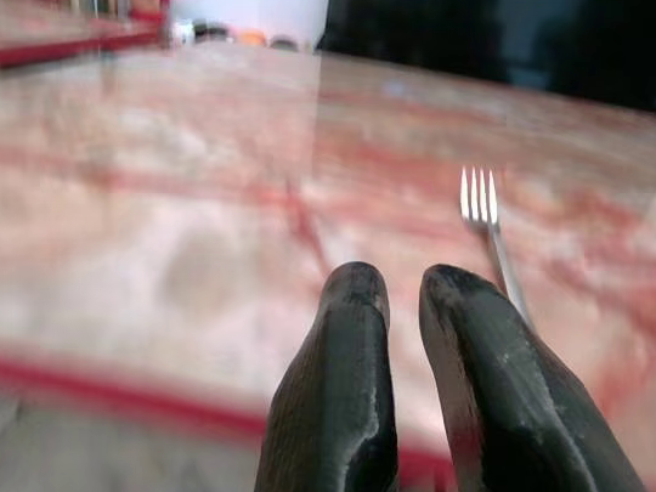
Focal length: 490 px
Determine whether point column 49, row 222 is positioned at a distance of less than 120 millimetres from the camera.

no

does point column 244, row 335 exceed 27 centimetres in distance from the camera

no

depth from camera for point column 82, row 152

About 31 centimetres.

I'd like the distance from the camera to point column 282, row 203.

Roughly 28 centimetres from the viewpoint.

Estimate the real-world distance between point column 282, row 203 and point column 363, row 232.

5 centimetres

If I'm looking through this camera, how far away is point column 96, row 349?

Approximately 17 centimetres.

